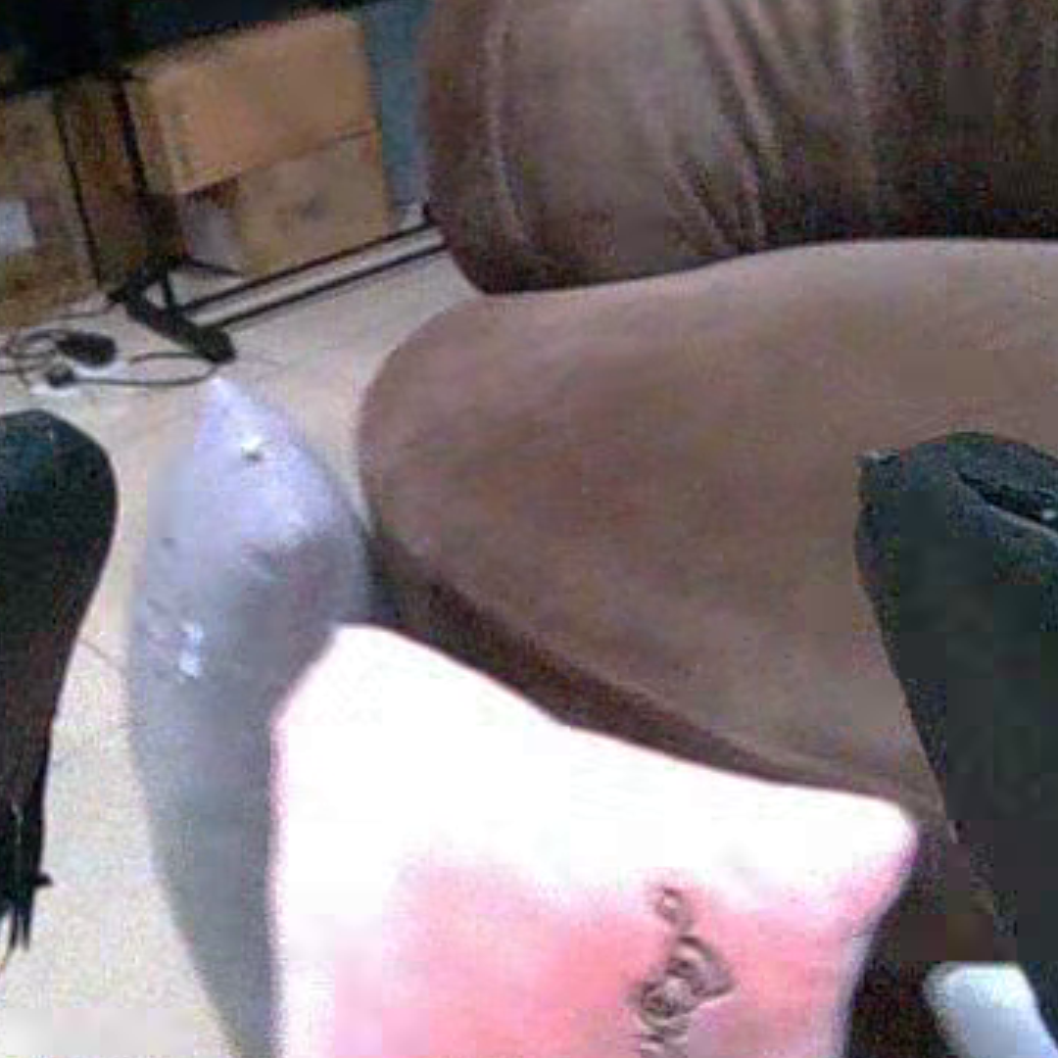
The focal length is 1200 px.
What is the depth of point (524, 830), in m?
0.439
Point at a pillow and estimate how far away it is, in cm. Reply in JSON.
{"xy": [521, 897], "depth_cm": 42.9}
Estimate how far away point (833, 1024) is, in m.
0.393
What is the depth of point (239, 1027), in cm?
73.6
